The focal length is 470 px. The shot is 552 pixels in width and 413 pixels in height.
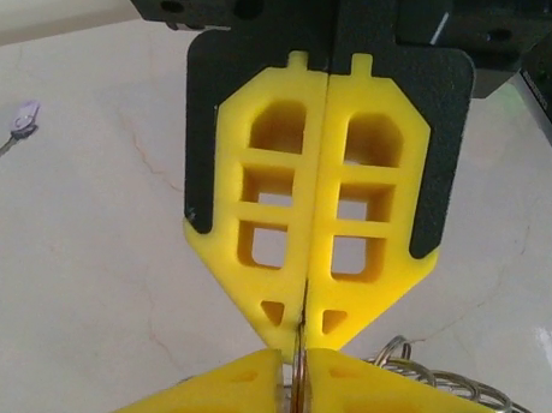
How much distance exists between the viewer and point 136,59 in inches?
19.62

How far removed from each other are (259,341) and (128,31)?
1.410ft

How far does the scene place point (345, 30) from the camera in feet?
0.277

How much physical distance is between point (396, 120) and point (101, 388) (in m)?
0.243

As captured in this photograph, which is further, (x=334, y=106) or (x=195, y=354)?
(x=195, y=354)

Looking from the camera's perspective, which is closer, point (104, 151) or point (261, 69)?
point (261, 69)

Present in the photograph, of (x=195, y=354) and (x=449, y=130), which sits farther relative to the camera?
(x=195, y=354)

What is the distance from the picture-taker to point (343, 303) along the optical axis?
0.315 ft

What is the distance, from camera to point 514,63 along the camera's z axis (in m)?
0.122

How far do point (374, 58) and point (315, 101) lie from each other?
13 mm

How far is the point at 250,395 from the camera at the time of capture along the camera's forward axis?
2.82 inches

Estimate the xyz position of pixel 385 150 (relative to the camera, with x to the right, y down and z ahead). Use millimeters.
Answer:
(23, -12, 97)

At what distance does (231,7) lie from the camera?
91 mm

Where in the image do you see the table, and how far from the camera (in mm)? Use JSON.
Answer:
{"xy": [43, 305], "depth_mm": 310}

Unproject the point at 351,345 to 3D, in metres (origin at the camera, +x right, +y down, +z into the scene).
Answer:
(0.040, 0.074, 0.252)

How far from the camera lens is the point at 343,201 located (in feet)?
0.324

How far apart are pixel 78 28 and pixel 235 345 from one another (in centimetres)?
51.8

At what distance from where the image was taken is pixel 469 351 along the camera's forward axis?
0.237 m
